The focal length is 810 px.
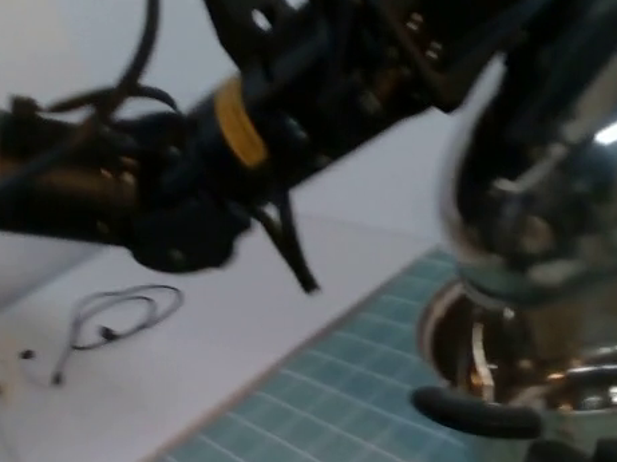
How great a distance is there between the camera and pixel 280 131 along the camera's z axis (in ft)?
1.070

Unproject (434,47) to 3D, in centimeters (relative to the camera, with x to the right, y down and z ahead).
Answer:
(4.3, -6.3, 28.8)

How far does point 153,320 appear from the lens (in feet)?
3.338

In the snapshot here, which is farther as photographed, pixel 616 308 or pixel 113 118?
pixel 616 308

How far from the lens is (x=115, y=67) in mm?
1382

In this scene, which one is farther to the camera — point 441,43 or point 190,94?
point 190,94

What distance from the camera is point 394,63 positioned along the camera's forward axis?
0.291m

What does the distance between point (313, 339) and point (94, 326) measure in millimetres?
349

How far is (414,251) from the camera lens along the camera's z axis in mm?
959

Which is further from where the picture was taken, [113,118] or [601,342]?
[601,342]

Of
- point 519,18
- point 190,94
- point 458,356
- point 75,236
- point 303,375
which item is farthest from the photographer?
point 190,94

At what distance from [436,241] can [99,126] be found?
0.652 m

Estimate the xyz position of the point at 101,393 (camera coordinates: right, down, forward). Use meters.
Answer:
(-0.235, 0.183, 0.900)

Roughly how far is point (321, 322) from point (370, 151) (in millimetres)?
245

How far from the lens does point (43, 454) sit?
825 millimetres

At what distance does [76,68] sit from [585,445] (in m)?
1.142

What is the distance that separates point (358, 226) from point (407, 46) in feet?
2.566

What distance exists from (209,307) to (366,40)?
2.425 ft

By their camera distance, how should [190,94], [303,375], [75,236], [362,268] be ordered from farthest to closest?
1. [190,94]
2. [362,268]
3. [303,375]
4. [75,236]

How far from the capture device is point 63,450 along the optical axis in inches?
32.34

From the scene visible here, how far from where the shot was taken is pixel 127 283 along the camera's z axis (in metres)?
1.141

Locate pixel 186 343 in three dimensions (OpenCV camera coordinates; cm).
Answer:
(-14.3, 13.2, 94.0)

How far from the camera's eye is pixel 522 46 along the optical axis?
0.291 metres
